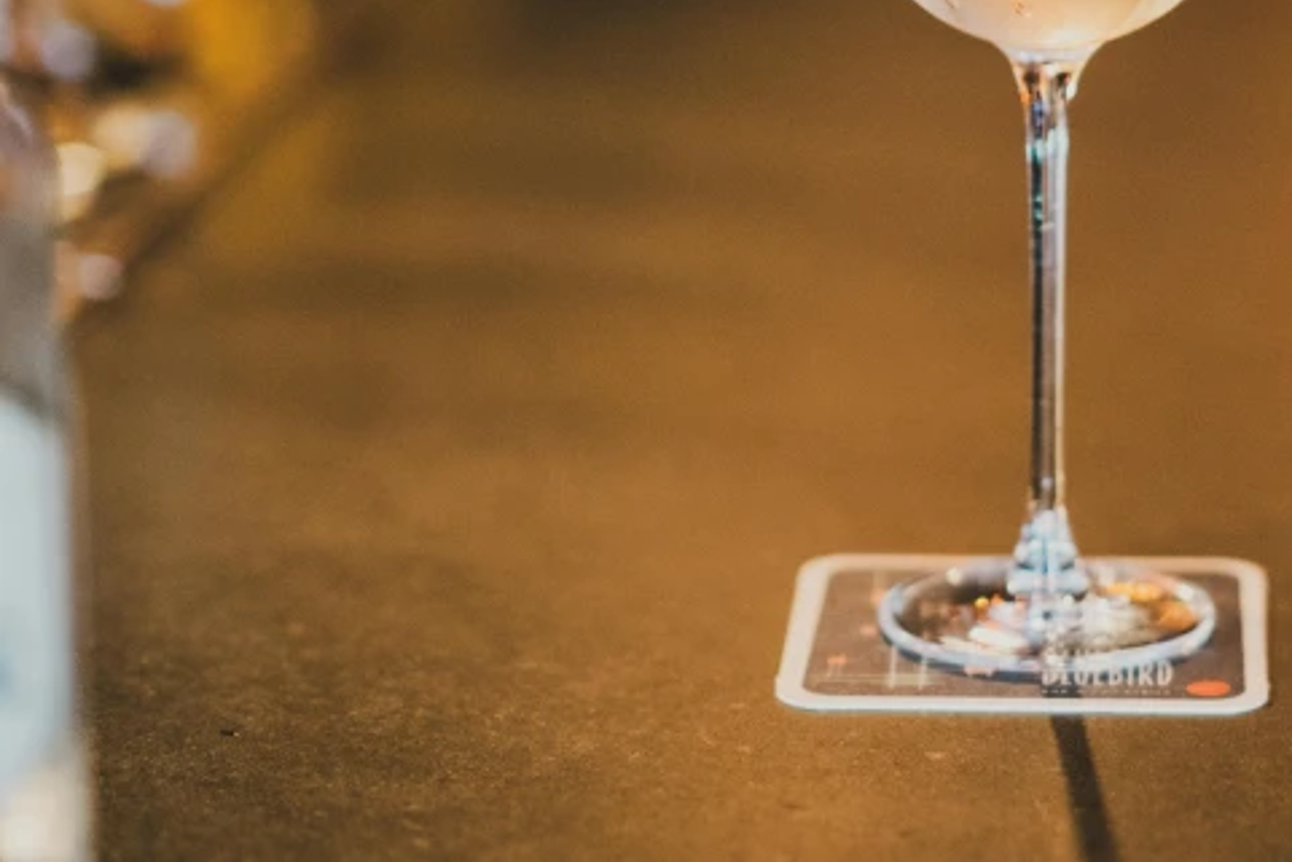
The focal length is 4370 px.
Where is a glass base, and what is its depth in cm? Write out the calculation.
Position in the image: (1046, 621)
Endpoints: (879, 621), (1215, 621)
Size in pixels = 1215 - 879 = 336 px
True size ≈ 6.7 cm
Depth = focal length × true size / size in pixels = 4370 × 6.7 / 336 = 87.1 cm
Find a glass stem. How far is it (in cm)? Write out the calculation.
Position in the image: (1046, 350)
Endpoints: (1040, 640), (1046, 60)
Size in pixels = √((1046 - 1040)² + (640 - 60)²) = 580 px
True size ≈ 11.6 cm
Depth = focal length × true size / size in pixels = 4370 × 11.6 / 580 = 87.4 cm
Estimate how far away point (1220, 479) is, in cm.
96.2
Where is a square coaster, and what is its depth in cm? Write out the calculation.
Position in the image: (909, 683)
Endpoints: (785, 645), (1269, 661)
Size in pixels = √((1269 - 785)² + (661 - 645)²) = 484 px
True size ≈ 9.5 cm
Depth = focal length × true size / size in pixels = 4370 × 9.5 / 484 = 85.8 cm
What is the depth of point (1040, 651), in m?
0.863
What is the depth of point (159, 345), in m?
1.063
